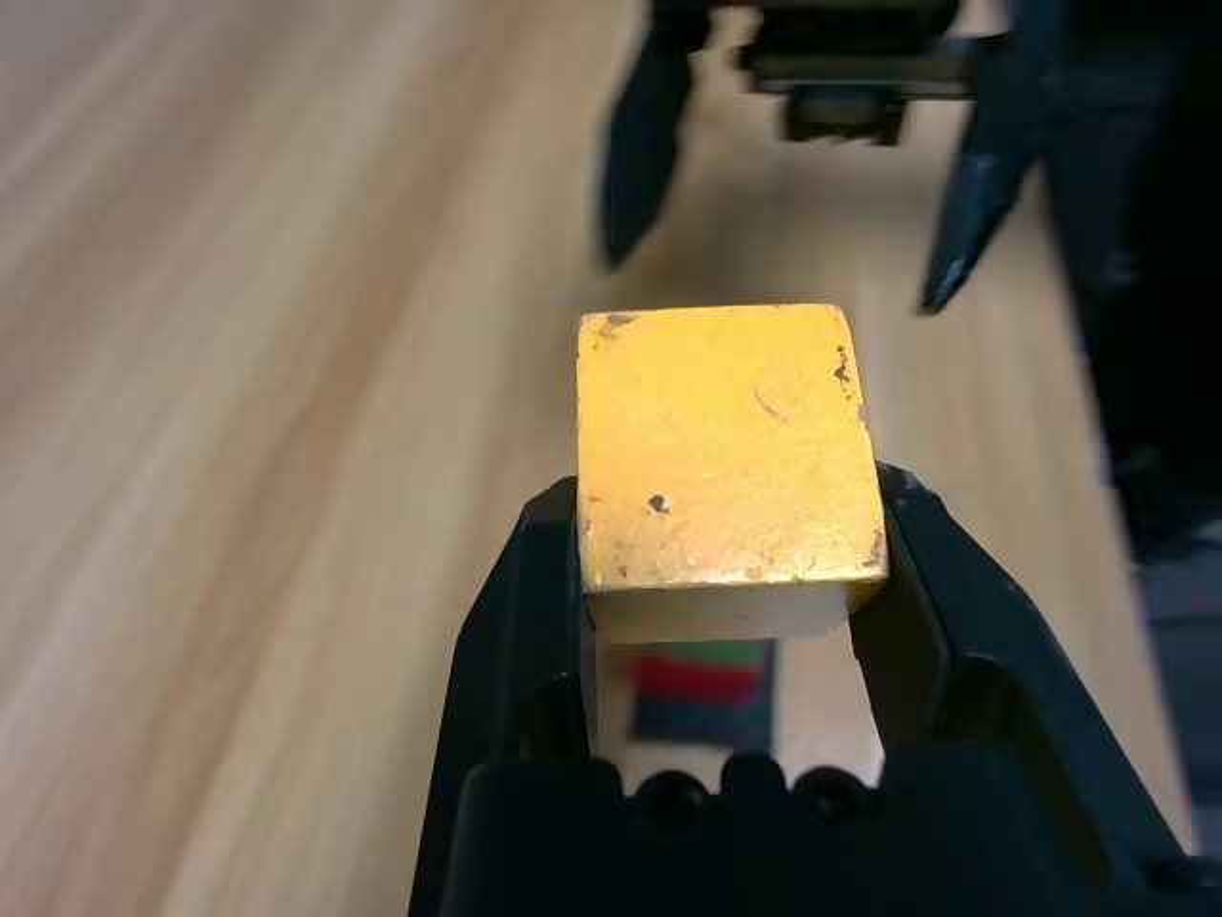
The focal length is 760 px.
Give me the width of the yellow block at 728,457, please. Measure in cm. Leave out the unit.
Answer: 4
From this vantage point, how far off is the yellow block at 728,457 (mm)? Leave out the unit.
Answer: 106
